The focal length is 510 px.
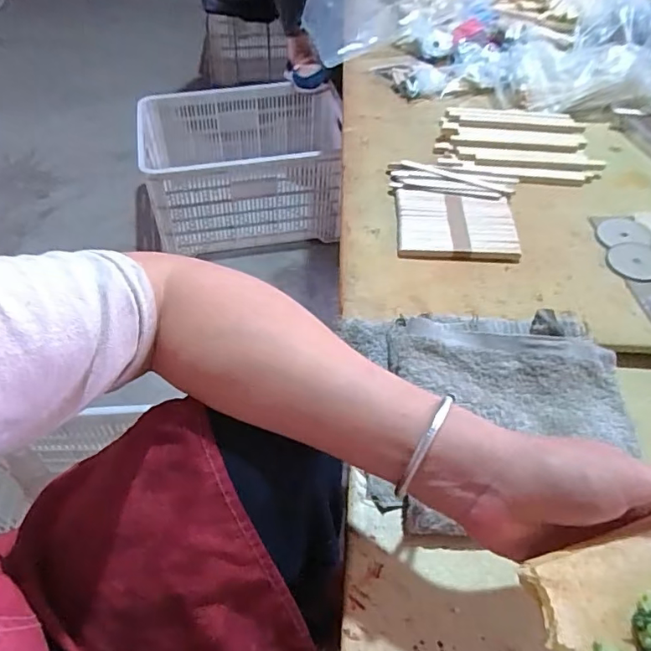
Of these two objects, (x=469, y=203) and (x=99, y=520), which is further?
(x=469, y=203)

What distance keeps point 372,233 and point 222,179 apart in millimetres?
994

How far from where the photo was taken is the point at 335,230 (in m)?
1.726

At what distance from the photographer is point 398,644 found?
33.2 cm

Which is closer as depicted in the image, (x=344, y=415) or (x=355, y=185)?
(x=344, y=415)

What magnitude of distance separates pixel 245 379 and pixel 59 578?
222 millimetres

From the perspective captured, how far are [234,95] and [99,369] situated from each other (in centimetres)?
164.0

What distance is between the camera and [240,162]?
144.8 centimetres

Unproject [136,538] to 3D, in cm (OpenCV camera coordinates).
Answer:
(-12.9, 14.4, 32.4)

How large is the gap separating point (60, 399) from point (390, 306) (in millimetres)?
325

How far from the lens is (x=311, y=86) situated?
5.552 feet

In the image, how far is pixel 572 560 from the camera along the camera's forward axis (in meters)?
0.265

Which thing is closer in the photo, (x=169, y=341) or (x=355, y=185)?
(x=169, y=341)

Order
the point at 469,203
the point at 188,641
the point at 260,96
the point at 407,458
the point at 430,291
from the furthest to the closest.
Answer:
the point at 260,96 > the point at 469,203 > the point at 430,291 > the point at 188,641 > the point at 407,458

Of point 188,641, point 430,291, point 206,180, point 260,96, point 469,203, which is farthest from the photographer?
point 260,96

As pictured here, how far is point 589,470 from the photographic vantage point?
0.871 feet

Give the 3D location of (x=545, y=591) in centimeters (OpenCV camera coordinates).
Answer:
(10.8, 13.3, 25.6)

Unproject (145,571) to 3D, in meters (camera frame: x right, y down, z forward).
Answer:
(-0.122, 0.166, 0.319)

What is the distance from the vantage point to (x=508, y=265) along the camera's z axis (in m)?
0.564

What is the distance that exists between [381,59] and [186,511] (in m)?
0.780

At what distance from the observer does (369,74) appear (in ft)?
2.734

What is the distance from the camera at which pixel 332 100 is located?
171.5 cm

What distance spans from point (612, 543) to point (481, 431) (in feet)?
0.280
